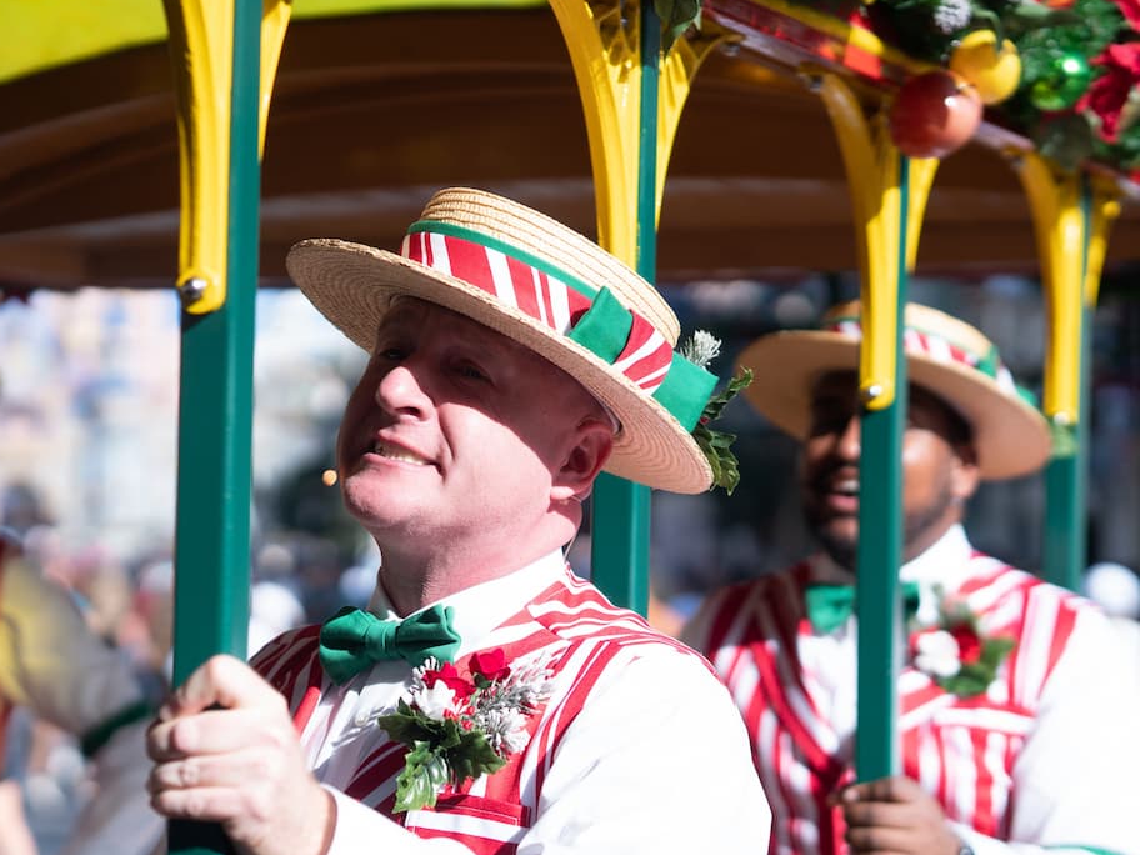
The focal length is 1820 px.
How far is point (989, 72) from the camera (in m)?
3.31
